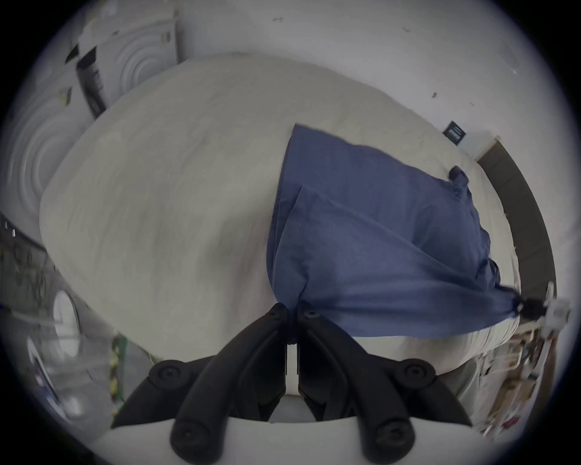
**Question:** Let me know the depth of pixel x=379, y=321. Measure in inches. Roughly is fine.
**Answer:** Estimated at 7 inches.

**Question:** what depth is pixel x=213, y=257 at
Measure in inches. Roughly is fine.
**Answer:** 7 inches, roughly.

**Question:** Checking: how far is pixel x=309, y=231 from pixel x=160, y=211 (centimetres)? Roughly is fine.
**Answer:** approx 19 centimetres

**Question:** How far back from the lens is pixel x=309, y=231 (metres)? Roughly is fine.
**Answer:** 0.19 metres from the camera.

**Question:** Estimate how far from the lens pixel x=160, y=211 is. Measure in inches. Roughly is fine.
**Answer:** Its depth is about 7 inches.

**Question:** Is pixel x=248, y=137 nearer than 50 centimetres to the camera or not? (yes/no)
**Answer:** Yes

